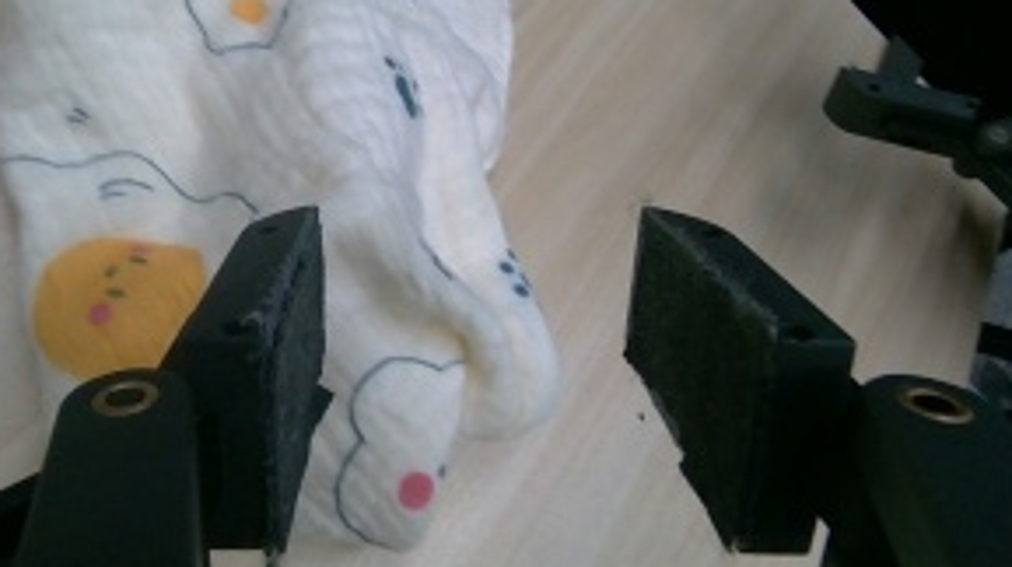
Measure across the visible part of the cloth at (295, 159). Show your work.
Real span: about 12.8 cm
Opposite edges: (14, 197), (500, 133)
Apparent span = sqrt((500 - 14)^2 + (197 - 133)^2) = 490 px
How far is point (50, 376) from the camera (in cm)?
14.4
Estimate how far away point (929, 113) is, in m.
0.238
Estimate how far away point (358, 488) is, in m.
0.150
